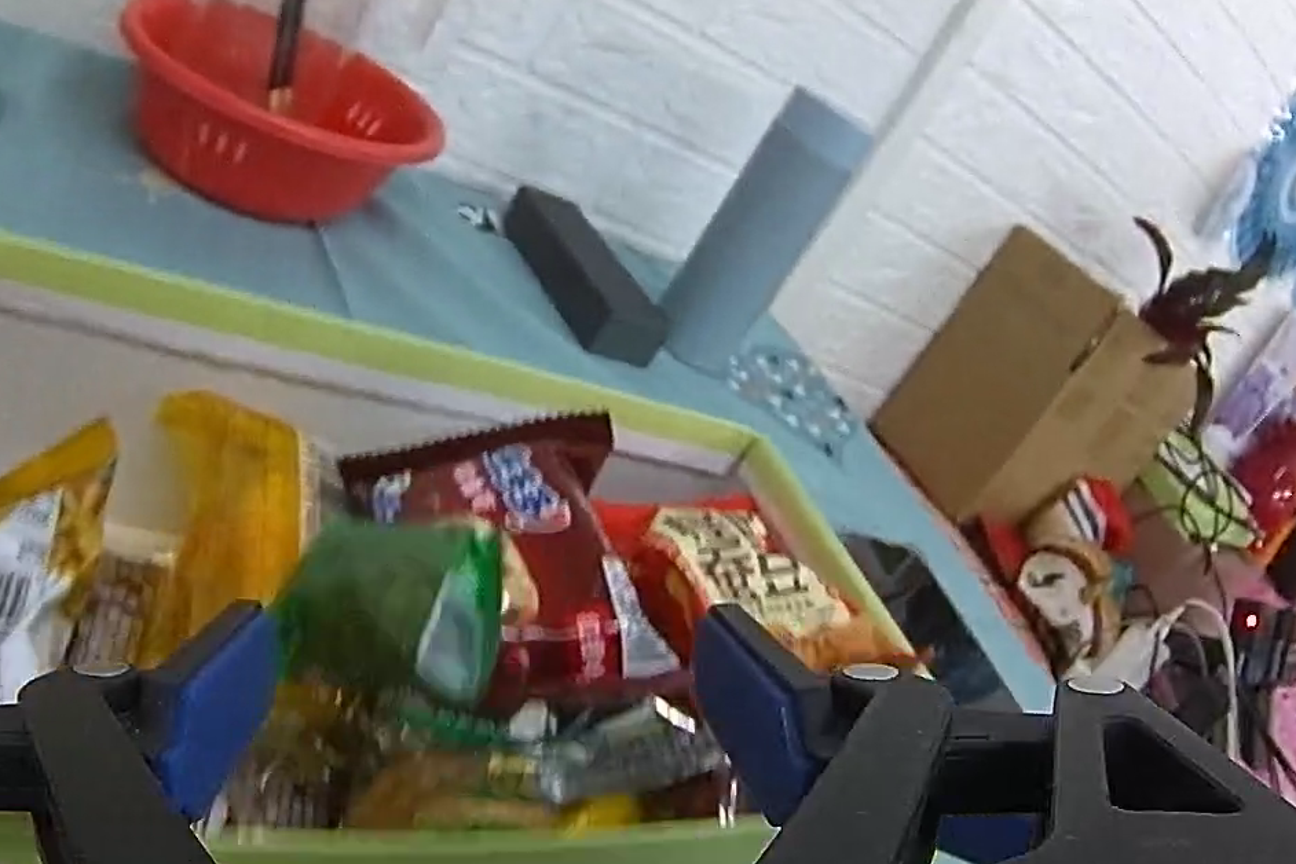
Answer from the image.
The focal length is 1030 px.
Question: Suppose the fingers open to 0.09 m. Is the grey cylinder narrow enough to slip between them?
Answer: yes

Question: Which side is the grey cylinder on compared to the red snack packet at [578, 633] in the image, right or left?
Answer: right

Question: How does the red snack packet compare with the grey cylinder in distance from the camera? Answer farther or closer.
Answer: closer

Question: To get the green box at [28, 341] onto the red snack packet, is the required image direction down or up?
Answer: down

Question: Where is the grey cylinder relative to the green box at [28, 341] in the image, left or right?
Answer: right

